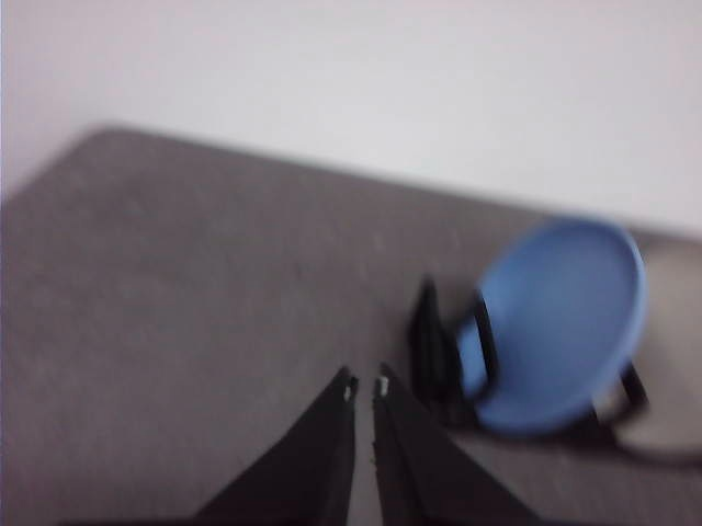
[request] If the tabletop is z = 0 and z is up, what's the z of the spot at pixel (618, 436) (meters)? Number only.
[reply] 0.031
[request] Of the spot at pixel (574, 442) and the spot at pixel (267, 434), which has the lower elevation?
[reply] spot at pixel (267, 434)
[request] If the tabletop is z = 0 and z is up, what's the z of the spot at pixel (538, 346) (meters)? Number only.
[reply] 0.077
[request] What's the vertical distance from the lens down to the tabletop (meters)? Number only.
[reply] 0.368
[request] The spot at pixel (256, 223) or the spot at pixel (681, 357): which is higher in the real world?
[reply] spot at pixel (681, 357)
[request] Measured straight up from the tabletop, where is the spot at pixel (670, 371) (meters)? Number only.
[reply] 0.070
